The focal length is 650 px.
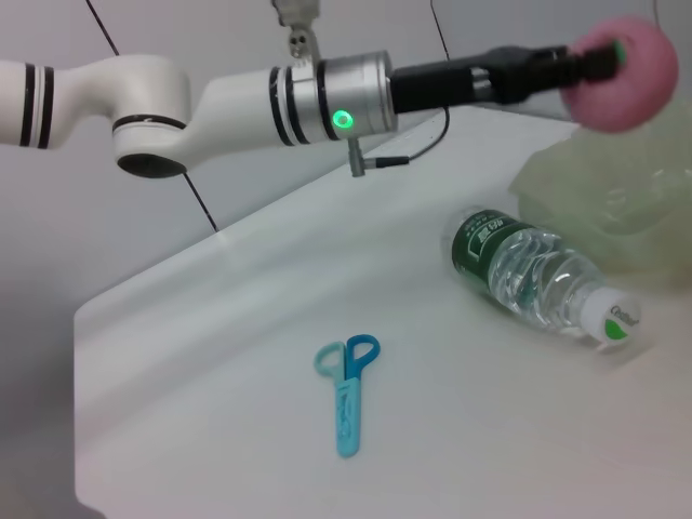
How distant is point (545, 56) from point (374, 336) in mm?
242

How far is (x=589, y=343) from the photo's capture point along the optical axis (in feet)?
1.39

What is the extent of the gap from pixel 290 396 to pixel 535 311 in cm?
19.4

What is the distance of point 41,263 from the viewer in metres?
0.81

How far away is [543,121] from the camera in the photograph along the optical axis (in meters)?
0.78

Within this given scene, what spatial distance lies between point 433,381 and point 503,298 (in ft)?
0.24

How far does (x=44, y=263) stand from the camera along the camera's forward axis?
2.652 ft

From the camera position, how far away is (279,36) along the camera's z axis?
2.747 feet

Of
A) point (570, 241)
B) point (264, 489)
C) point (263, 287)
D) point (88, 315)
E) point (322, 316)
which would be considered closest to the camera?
point (264, 489)

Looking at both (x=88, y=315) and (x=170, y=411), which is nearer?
(x=170, y=411)

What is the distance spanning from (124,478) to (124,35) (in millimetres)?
521

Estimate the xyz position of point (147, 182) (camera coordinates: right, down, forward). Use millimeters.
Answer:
(-261, -100, 834)

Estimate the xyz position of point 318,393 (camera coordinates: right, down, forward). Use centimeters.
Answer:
(-2.6, 9.8, 48.7)

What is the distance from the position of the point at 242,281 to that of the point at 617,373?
0.43m

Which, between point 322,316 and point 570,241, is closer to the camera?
point 570,241

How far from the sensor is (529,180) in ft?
1.75

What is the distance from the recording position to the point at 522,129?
2.560 ft

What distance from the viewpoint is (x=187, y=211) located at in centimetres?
86.7

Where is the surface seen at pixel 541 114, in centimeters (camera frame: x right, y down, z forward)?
(22.7, -17.7, 79.5)

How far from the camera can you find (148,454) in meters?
0.50

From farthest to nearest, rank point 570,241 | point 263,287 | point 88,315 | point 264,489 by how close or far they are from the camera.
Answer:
point 88,315
point 263,287
point 570,241
point 264,489

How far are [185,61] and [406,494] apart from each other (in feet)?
2.04

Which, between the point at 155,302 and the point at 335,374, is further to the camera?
the point at 155,302
